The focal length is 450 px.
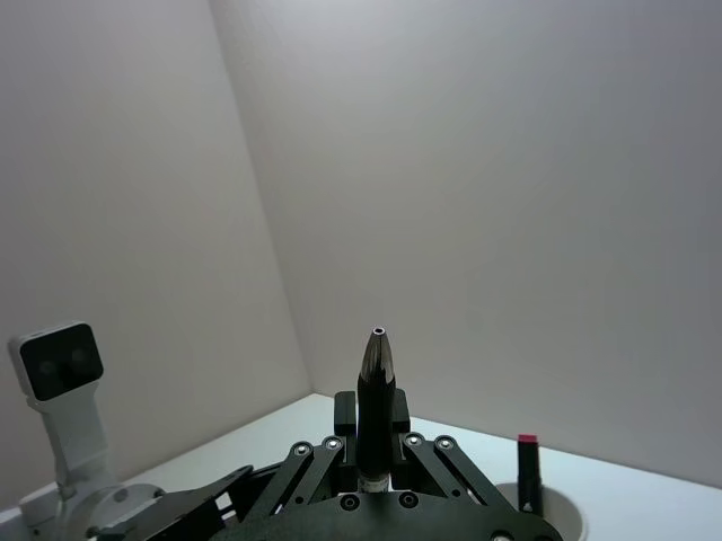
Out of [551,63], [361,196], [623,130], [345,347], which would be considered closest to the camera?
[623,130]

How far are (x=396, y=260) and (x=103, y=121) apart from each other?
55.0 centimetres

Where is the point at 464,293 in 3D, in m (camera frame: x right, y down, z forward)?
(0.140, 0.030, 0.585)

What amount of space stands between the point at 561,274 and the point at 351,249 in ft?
1.167

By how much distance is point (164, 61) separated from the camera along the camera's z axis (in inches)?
31.96

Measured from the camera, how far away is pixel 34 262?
67.3 centimetres

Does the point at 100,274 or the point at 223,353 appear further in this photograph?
the point at 223,353

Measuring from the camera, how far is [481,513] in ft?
0.294

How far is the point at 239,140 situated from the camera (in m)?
0.905

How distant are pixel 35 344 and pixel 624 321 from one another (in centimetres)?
49.2

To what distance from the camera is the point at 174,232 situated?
32.36 inches

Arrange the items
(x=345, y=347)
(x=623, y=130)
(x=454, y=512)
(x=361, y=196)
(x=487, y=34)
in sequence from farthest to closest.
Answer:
(x=345, y=347)
(x=361, y=196)
(x=487, y=34)
(x=623, y=130)
(x=454, y=512)

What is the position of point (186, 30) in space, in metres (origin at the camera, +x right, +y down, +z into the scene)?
(-0.326, -0.458, 0.838)

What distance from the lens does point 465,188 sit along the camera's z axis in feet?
1.780

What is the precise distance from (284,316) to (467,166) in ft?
1.806

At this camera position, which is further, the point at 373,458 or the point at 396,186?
the point at 396,186

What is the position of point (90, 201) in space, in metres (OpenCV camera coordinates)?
(-0.444, -0.116, 0.732)

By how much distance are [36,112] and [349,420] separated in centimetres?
78.7

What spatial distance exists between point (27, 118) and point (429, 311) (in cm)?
67.5

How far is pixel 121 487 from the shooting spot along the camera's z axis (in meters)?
0.297

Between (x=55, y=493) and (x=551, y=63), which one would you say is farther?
(x=551, y=63)

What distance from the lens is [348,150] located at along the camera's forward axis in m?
0.688

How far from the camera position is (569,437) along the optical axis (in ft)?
1.705
